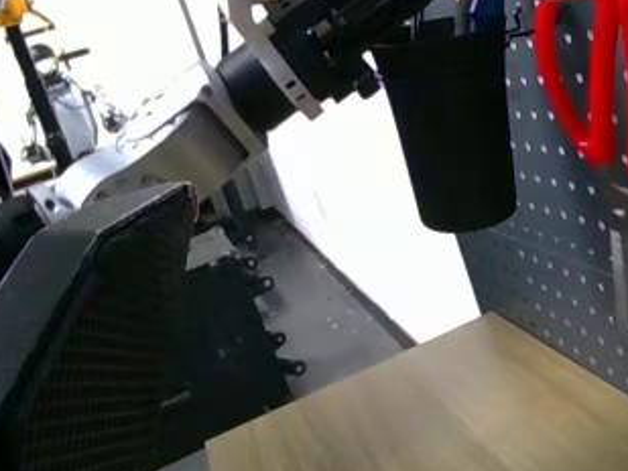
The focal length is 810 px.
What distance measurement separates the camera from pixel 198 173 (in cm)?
41.7

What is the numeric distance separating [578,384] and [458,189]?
240 mm

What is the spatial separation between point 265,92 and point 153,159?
0.214 ft

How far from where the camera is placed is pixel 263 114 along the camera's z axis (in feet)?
1.385

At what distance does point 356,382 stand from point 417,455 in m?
0.161

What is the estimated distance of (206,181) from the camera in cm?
42.0

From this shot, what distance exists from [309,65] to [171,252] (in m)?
0.322

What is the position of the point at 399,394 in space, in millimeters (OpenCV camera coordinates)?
(75, 137, 711)

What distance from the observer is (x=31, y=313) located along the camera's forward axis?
7.0 cm

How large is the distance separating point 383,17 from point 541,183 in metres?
0.212

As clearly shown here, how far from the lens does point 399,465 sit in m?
0.609

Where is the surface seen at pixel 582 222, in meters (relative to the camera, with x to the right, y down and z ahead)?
(0.176, -0.008, 0.513)

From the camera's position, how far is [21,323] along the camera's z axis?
0.070 m

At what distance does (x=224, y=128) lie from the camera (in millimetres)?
421

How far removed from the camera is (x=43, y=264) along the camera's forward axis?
0.077 meters

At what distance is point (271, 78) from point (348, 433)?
37.5cm

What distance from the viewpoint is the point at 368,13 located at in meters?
0.394

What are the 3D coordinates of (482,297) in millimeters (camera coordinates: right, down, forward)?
(166, 61, 787)
